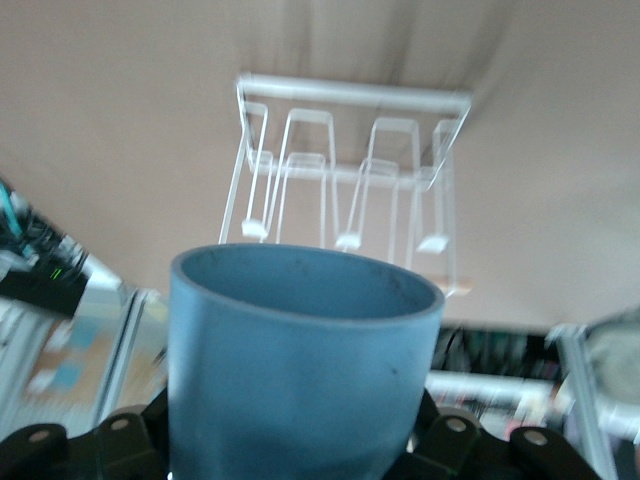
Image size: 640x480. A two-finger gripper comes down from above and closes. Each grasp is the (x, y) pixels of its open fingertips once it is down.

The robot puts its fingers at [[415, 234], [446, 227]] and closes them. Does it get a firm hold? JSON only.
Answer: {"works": true}

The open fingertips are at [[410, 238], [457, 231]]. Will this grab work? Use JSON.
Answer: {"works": true}

